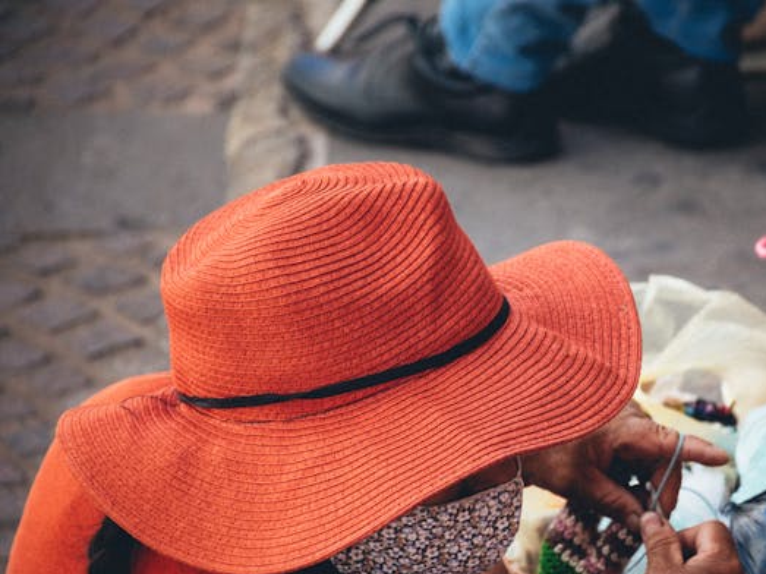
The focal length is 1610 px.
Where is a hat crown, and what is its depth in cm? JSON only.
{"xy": [322, 283], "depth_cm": 93.3}
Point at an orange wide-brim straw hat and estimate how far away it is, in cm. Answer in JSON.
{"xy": [347, 369], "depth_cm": 94.9}
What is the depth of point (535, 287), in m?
1.101
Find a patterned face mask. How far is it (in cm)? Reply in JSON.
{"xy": [437, 542], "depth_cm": 100.4}
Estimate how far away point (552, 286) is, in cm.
110.0
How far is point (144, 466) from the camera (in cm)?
95.1
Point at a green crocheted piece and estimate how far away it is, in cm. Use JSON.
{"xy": [583, 555], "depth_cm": 113.8}
